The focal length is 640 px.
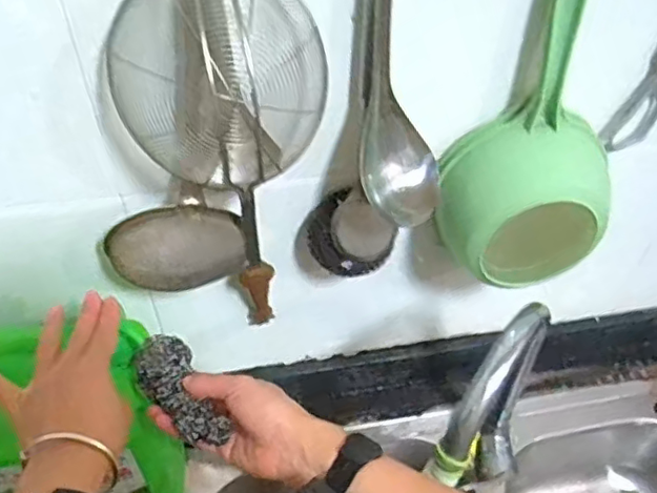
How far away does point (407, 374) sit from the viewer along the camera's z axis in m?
0.819

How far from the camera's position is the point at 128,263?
57.7cm

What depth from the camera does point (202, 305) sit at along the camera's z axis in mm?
737

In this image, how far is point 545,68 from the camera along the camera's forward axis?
0.548 metres

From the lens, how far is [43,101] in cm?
51.9

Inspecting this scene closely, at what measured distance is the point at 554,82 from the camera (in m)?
0.549

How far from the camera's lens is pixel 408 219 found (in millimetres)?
536

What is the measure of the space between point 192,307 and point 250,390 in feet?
0.889

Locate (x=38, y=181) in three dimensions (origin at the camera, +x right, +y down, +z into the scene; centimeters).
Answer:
(-23.9, -4.9, 56.1)

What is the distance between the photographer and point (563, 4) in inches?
20.32

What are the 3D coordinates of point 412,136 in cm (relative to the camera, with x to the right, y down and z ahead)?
(7.2, -8.8, 54.9)

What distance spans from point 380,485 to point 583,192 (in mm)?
316

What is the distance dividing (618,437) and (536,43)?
2.013ft

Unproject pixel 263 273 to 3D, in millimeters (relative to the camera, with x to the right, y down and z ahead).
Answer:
(-63, 32, 645)

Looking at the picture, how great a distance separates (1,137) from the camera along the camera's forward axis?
53.4cm

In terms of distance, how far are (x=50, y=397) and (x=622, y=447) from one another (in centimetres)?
78.2
